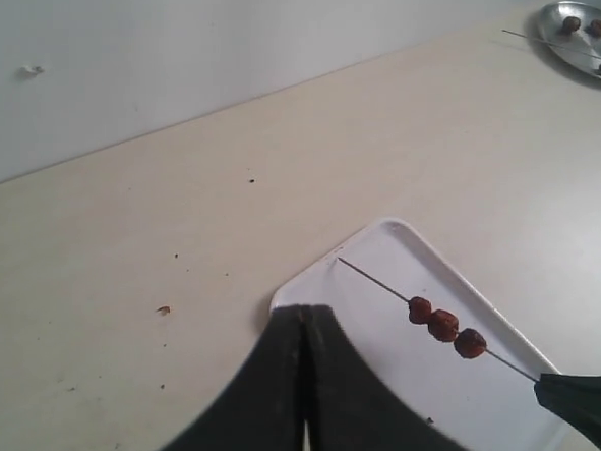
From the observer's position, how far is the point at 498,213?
59.4 cm

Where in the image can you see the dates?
(441,325)

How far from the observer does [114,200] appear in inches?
20.22

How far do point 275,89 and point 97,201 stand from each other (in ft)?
0.856

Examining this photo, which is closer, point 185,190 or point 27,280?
point 27,280

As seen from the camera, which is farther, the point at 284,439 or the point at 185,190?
the point at 185,190

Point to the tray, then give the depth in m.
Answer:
[378,323], 0.494 m

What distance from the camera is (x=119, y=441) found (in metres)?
0.402

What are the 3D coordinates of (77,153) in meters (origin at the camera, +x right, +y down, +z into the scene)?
(-0.237, -0.077, 0.531)

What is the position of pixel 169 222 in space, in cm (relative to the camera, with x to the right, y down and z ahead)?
(-13.4, -0.3, 51.1)

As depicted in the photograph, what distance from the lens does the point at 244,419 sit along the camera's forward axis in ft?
0.238

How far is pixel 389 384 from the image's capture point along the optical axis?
464mm

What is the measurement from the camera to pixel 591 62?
30.77 inches

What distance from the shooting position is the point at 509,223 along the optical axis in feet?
1.930

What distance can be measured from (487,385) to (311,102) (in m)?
0.382

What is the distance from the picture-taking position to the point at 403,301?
51.0 cm

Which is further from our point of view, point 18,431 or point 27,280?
point 27,280

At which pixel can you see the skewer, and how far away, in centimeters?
(372, 279), 51.6 centimeters

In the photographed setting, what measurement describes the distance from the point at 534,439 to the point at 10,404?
0.445m

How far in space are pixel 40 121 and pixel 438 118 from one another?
473 mm

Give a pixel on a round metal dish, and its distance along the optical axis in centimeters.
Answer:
[582,35], 82.8 centimeters
